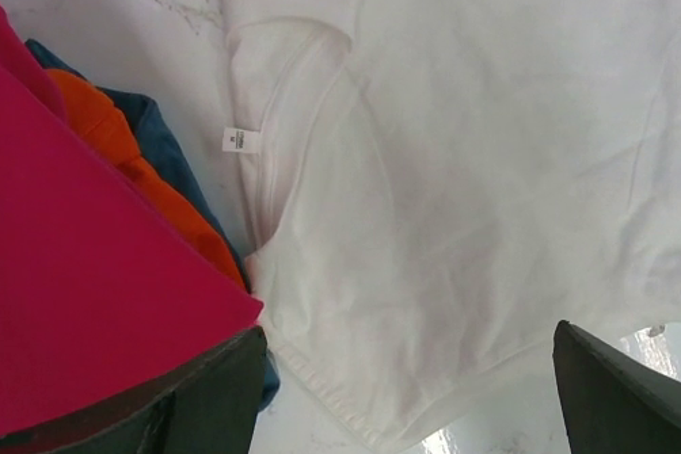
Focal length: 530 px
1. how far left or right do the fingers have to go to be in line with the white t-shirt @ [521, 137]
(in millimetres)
65 millimetres right.
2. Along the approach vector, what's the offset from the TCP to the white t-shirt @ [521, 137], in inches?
About 6.9 inches along the axis.
